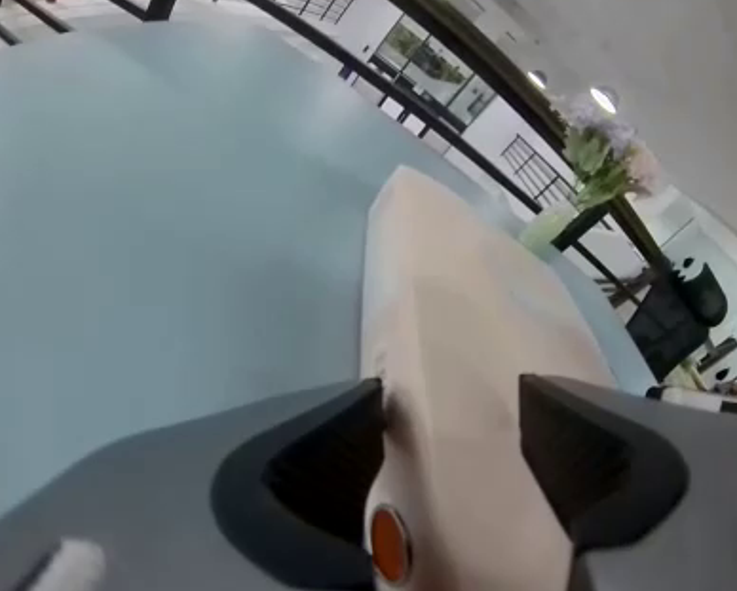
**Question:** Distance of the spot at pixel column 228, row 166 from the lens in cm?
**Answer:** Around 19.5 cm

**Question:** Estimate the distance between the camera and the spot at pixel column 671, row 240. Report lengths in cm.
**Answer:** Around 296.7 cm

**Question:** Now find how far the spot at pixel column 228, row 166 is from the spot at pixel column 705, row 202. Report lengths in cm.
**Answer:** Around 434.4 cm

**Question:** Please compute the straight-line distance between the spot at pixel column 671, row 240 and the spot at pixel column 342, row 143. Report lengths in cm.
**Answer:** Around 566.0 cm

